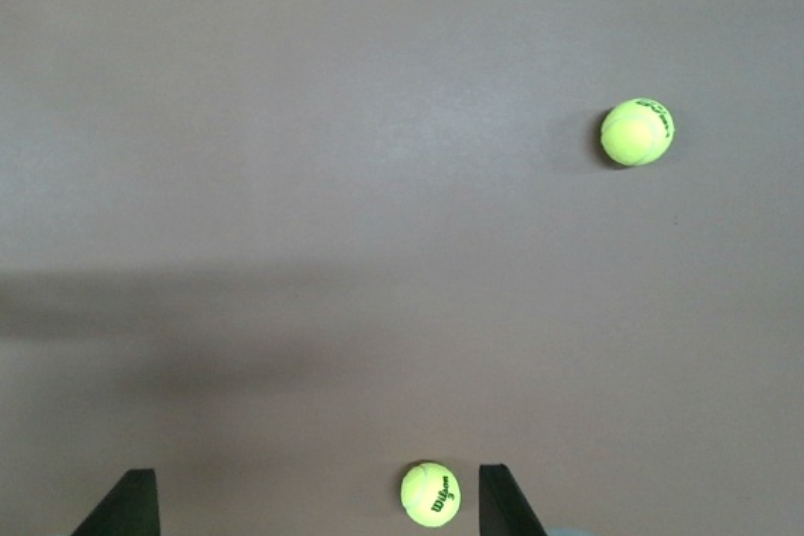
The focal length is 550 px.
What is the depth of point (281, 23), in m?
0.583
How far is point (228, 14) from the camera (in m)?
0.583
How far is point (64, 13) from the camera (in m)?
0.586
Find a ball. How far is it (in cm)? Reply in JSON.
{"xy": [639, 127], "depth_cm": 54.0}
